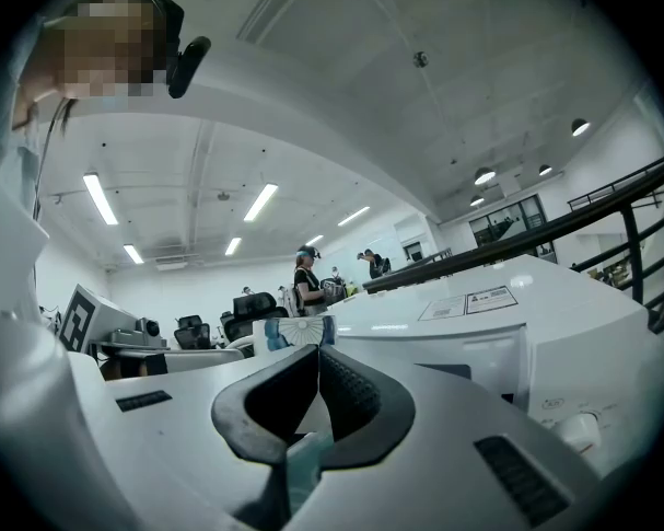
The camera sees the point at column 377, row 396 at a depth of 56 millimeters.
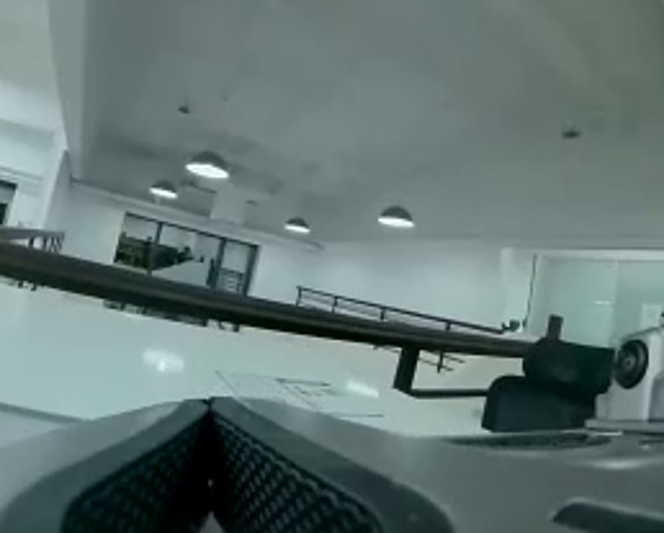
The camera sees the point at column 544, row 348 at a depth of 1210 millimeters.
